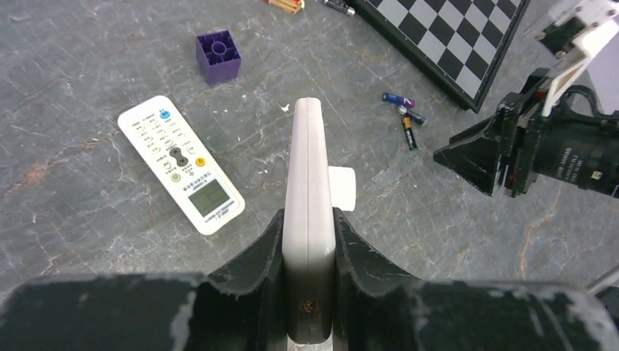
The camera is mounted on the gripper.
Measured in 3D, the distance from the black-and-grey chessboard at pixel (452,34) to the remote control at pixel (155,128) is 400 mm.
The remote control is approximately 48 mm in width.
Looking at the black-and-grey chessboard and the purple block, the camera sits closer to the purple block.
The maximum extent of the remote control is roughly 129 mm.
